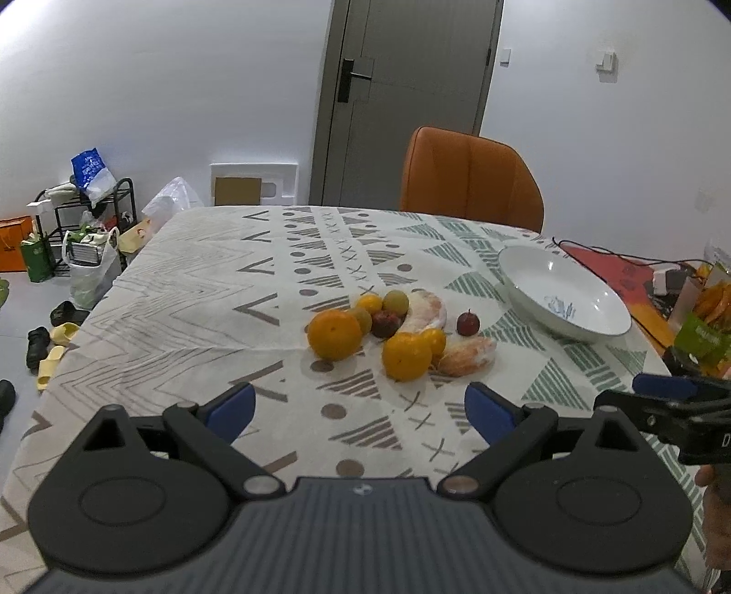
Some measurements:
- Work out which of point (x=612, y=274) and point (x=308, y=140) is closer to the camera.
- point (x=612, y=274)
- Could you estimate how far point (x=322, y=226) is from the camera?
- roughly 49.8 centimetres
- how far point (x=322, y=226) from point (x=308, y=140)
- roughly 129.1 centimetres
